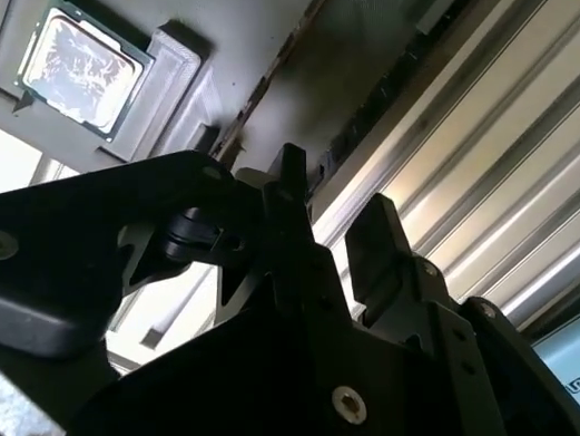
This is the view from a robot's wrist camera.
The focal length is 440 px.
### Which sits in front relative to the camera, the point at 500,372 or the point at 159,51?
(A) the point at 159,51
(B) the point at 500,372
B

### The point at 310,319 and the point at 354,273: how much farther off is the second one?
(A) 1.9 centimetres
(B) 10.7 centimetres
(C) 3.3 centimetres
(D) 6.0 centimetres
D

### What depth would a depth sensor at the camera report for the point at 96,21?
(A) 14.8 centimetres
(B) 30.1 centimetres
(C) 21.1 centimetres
A

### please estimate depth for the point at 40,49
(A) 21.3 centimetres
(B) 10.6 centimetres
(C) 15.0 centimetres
C

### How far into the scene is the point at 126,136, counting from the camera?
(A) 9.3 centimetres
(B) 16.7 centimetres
B

